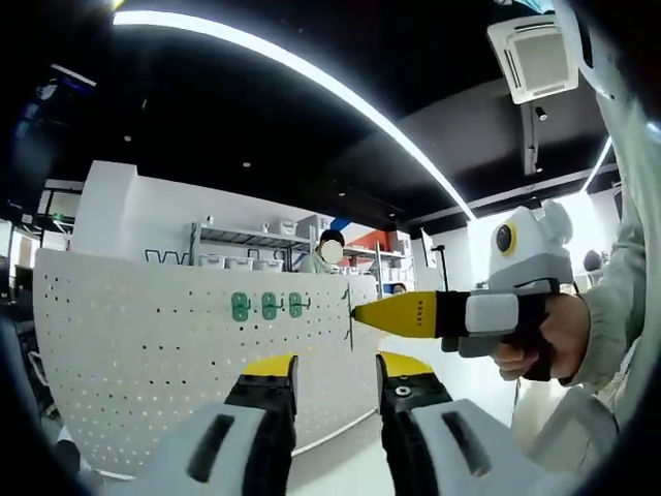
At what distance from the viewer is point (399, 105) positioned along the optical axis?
1.947 meters

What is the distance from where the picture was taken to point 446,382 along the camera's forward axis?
21.64 inches

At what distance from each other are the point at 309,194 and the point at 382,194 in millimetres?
1372

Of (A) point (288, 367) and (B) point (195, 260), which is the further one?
(B) point (195, 260)

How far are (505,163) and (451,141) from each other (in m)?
1.490

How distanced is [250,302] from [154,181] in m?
2.977

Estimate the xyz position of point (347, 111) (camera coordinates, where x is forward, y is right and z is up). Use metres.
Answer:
(2.032, 0.144, 1.551)

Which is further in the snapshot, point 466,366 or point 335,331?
point 466,366

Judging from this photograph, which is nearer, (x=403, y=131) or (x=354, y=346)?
(x=354, y=346)

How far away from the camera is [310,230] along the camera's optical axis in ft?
9.828

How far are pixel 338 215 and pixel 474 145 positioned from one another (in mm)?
2828

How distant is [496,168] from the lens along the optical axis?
9.814 ft

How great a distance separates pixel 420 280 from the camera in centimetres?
498.3

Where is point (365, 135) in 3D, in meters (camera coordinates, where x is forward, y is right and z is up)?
(2.433, 0.382, 1.457)

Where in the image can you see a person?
(328, 256)

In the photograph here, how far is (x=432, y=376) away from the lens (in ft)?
0.258

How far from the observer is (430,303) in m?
0.107

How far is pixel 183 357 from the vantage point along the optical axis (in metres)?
0.221
